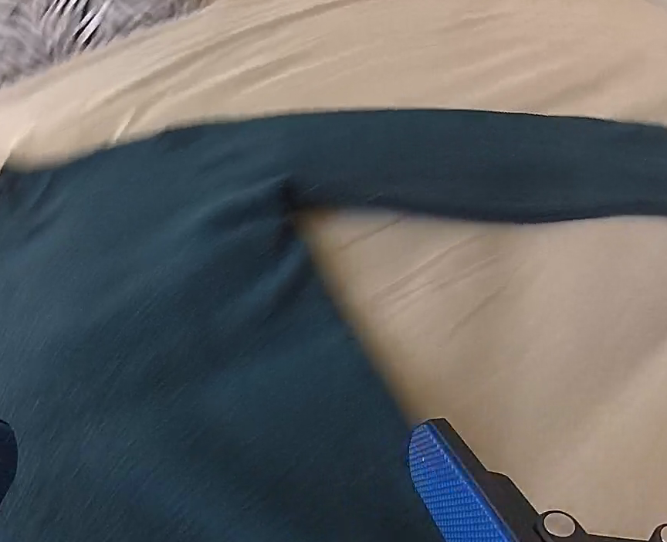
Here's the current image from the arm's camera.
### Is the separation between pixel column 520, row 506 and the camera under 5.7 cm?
no

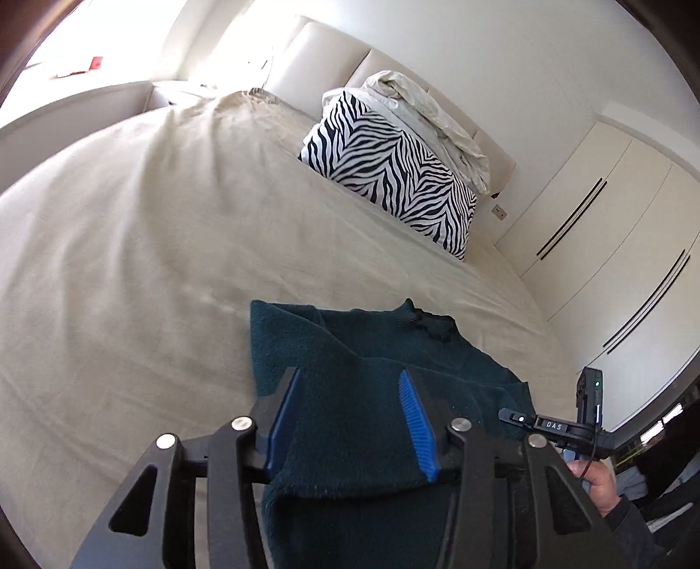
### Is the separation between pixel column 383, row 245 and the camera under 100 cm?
yes

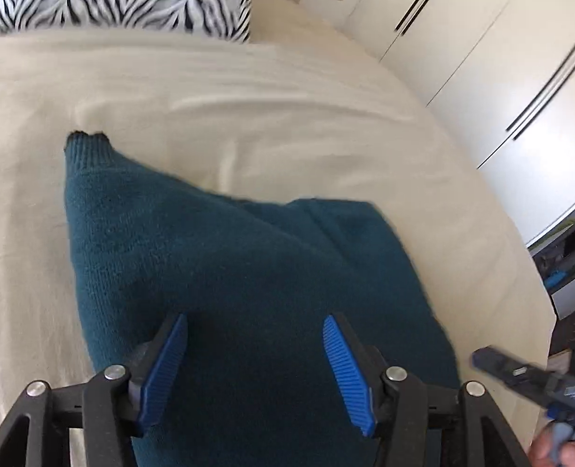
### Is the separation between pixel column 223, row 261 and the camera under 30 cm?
yes

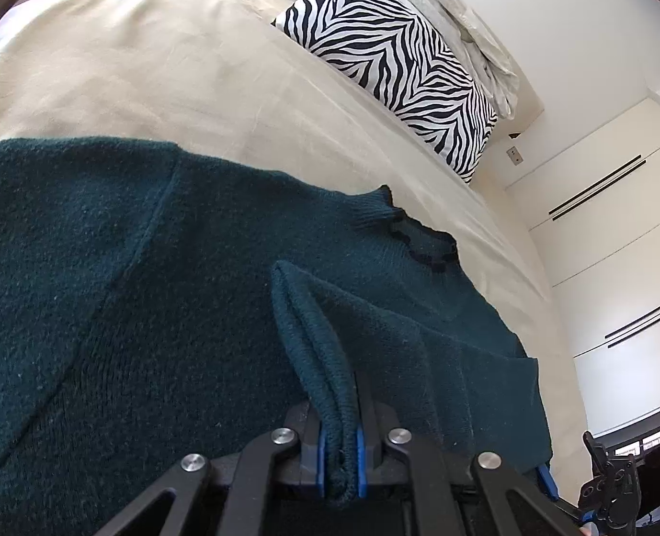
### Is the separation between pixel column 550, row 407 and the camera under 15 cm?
no

